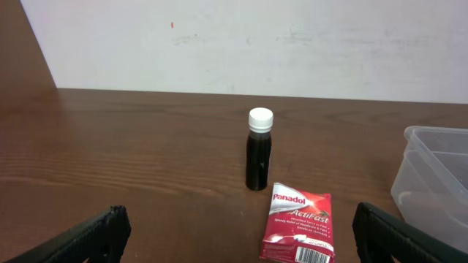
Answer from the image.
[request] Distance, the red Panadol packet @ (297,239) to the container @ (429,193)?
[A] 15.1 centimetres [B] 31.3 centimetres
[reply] [A]
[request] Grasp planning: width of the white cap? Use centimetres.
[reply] 2.8 centimetres
